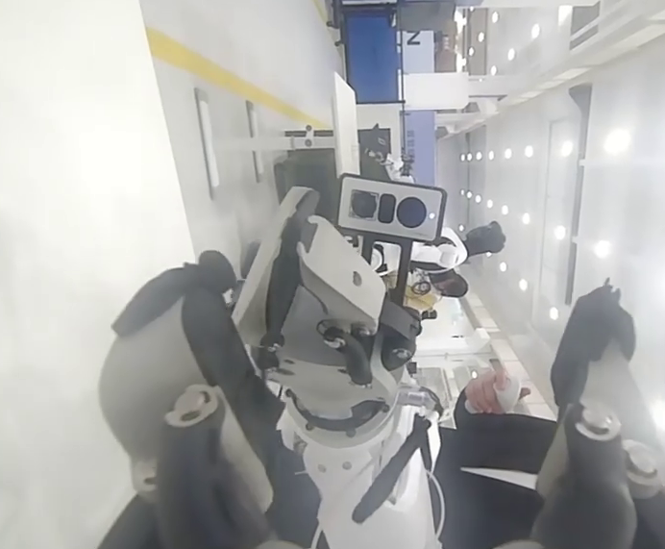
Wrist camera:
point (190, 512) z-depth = 7.1 centimeters
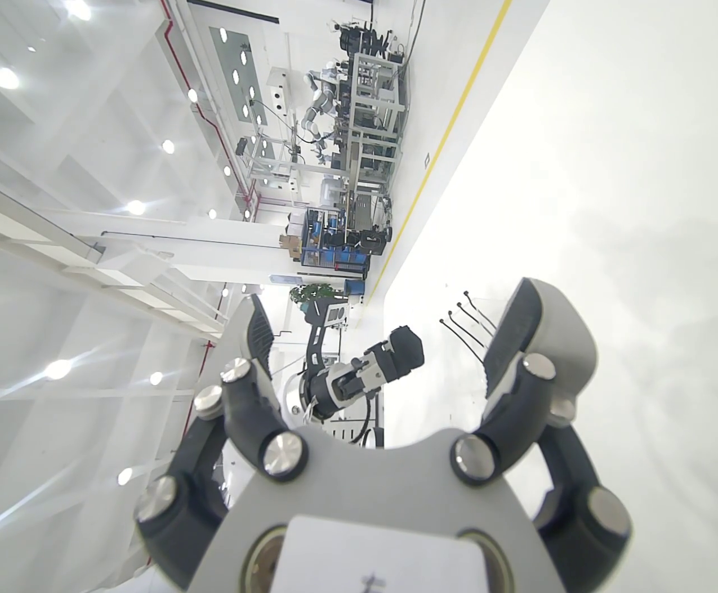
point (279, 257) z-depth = 541.8 centimeters
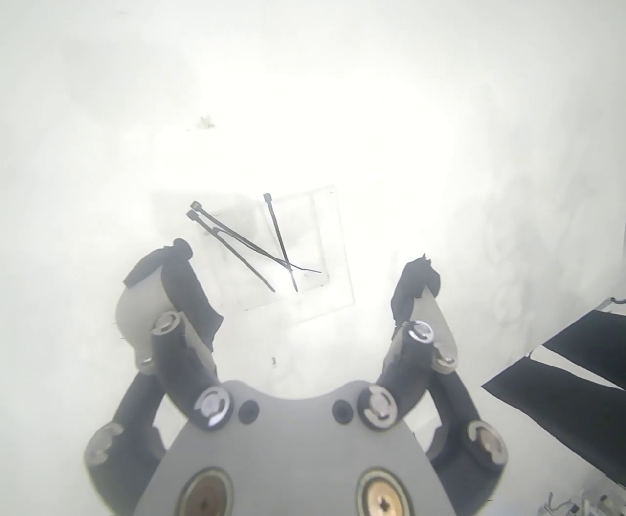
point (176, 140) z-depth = 15.4 centimeters
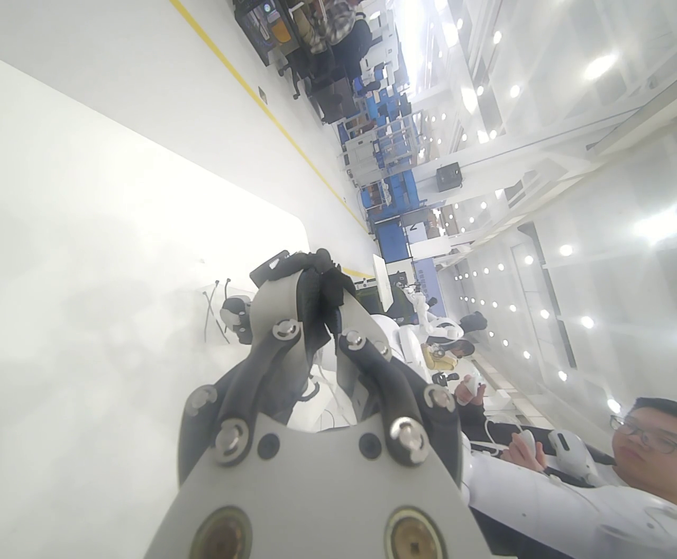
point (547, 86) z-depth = 392.3 centimeters
